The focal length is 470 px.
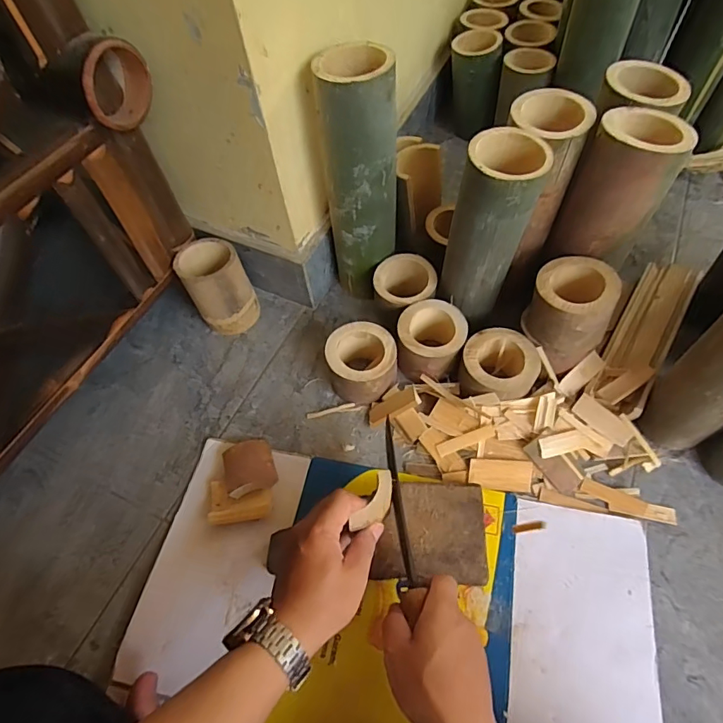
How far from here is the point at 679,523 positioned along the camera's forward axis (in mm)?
545

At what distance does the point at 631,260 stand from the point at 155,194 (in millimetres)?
724

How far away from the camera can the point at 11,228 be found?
467 millimetres

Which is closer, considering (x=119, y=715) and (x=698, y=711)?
(x=119, y=715)

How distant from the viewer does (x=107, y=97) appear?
50.6cm

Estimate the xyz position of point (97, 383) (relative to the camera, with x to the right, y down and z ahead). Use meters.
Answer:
(-0.388, 0.032, 0.691)

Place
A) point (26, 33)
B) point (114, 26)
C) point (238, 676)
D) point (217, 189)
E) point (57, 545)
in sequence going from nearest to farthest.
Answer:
point (238, 676), point (26, 33), point (114, 26), point (57, 545), point (217, 189)

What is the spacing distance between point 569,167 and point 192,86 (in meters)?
0.43

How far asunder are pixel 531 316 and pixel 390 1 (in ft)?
1.67

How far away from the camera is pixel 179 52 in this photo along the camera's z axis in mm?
491

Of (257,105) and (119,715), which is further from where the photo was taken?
(257,105)

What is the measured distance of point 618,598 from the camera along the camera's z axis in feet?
1.64

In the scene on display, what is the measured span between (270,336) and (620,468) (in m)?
0.51

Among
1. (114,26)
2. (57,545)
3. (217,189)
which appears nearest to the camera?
(114,26)

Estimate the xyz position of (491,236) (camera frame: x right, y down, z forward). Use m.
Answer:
(0.145, -0.140, 0.527)

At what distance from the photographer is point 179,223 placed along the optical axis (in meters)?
0.66

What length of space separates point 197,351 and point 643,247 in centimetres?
73.8

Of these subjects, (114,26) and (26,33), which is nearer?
(26,33)

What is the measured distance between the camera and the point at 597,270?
1.817ft

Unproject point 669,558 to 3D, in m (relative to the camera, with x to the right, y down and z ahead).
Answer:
(0.343, 0.219, 0.524)

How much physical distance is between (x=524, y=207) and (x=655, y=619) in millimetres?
452

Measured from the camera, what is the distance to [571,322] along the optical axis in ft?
1.76

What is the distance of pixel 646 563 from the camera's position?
1.691 feet
